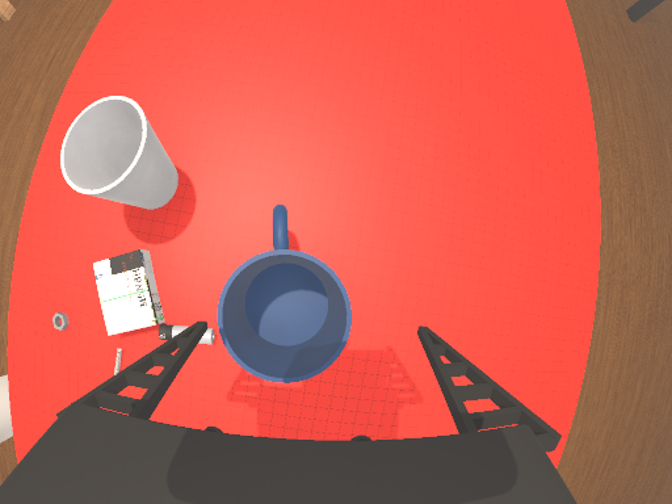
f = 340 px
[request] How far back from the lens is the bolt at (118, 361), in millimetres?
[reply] 261
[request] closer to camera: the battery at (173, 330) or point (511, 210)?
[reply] battery at (173, 330)
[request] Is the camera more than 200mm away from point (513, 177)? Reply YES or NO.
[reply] YES
